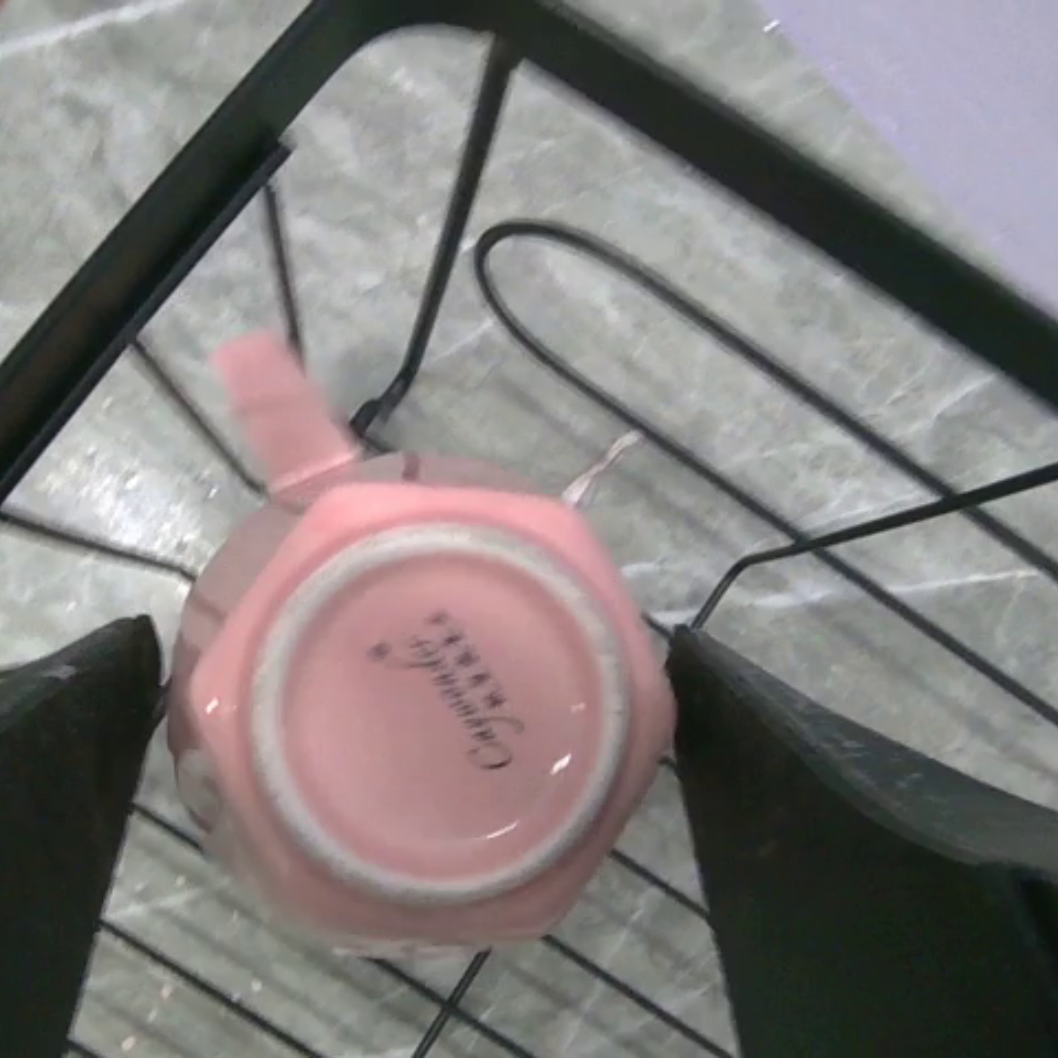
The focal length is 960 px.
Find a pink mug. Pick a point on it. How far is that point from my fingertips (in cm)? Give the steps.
Where the fingertips would meet: pixel (412, 647), depth ~ 14.9 cm
Pink mug: pixel (424, 704), depth ~ 11.5 cm
Forward = object depth - fingertip depth = 11.5 - 14.9 = -3.4 cm
Right of the fingertips ~ 0.3 cm
Down from the fingertips ~ 0.3 cm
Straight-line distance = sqrt(forward**2 + right**2 + down**2) = sqrt((-3.4)**2 + 0.3**2 + 0.3**2) = 3.4 cm
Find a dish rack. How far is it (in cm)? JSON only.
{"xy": [217, 181], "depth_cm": 12.7}
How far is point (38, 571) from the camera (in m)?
0.250
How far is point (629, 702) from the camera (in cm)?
11.7
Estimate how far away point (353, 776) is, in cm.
11.3
